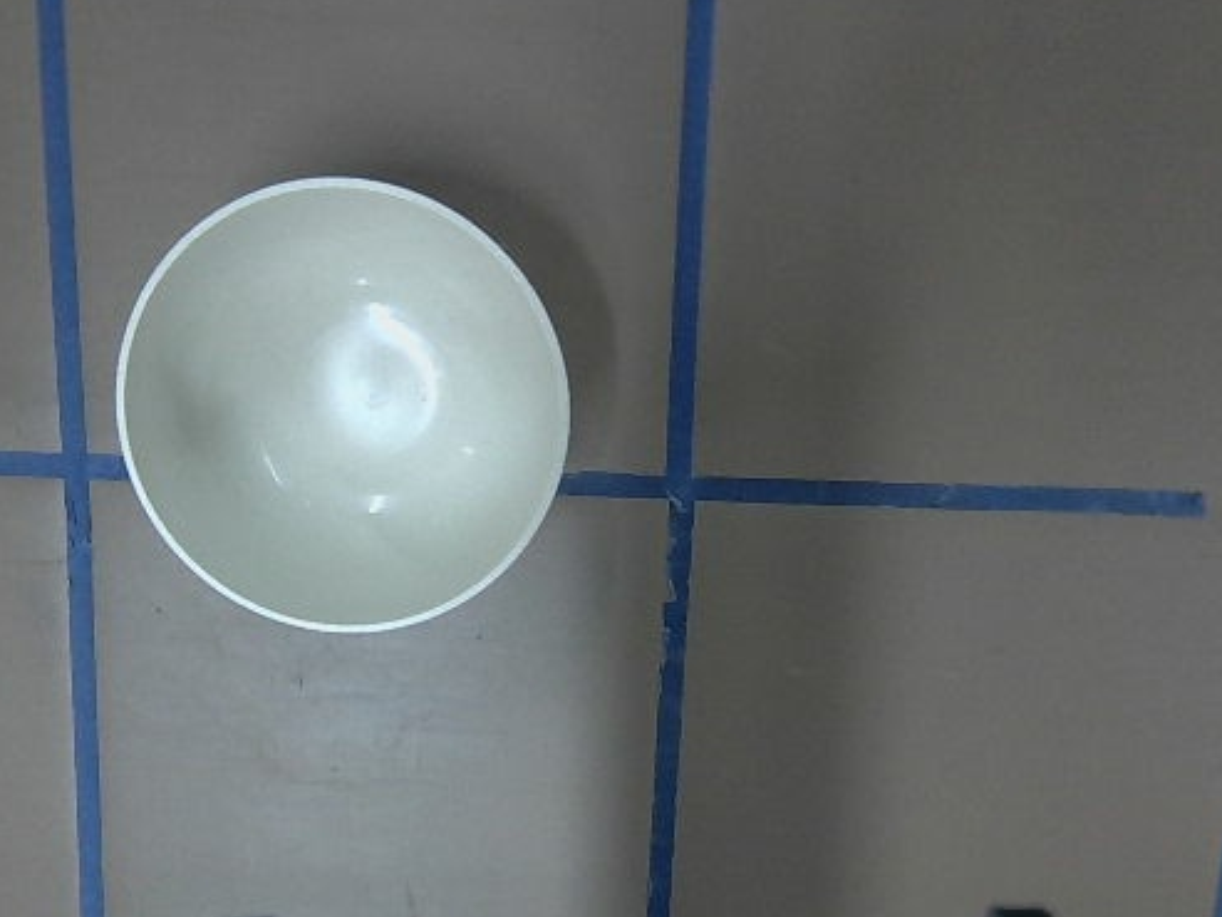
Is the breadth of the bowl smaller than 100 mm? (Y/N)
N.
Work out how far the bowl is from the camera's viewpoint.
450 mm.
